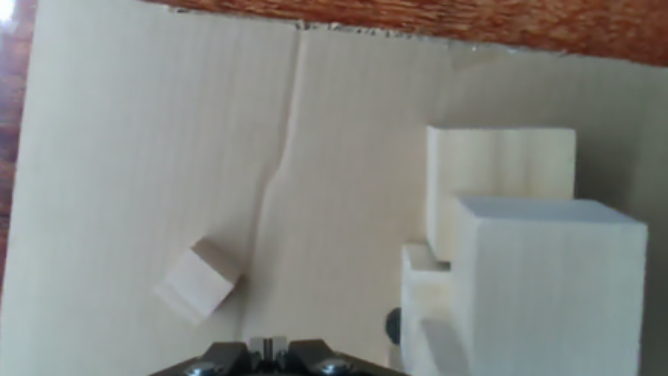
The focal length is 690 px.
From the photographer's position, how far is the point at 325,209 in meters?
0.380

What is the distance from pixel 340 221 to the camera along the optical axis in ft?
1.248

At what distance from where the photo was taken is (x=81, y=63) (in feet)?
1.232

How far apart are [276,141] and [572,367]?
0.186 metres

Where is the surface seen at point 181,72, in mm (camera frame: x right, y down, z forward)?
(-84, -63, 374)

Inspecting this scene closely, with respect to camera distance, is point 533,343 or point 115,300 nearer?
point 533,343

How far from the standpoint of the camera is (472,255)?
26.6 cm

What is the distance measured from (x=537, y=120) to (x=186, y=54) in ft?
0.625

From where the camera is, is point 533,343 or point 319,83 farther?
point 319,83

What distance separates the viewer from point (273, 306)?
1.271 feet

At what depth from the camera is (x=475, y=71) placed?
1.213 feet

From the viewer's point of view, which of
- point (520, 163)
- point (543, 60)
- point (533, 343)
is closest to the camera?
point (533, 343)

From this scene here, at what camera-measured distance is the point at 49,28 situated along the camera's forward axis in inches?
14.75

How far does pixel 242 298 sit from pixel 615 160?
0.692 feet

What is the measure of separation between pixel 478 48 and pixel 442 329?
0.492 feet

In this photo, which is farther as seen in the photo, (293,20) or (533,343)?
(293,20)

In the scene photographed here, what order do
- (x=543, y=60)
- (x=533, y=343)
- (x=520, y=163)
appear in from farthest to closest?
(x=543, y=60) > (x=520, y=163) > (x=533, y=343)

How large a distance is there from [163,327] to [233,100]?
135 mm

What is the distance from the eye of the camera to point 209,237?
38.4 centimetres

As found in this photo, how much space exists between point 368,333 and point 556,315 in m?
0.144

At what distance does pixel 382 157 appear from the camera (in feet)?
1.233

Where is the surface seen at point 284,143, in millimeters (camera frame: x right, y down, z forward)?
(-27, -24, 377)

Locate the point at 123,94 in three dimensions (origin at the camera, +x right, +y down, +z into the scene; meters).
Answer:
(-0.117, -0.052, 0.377)
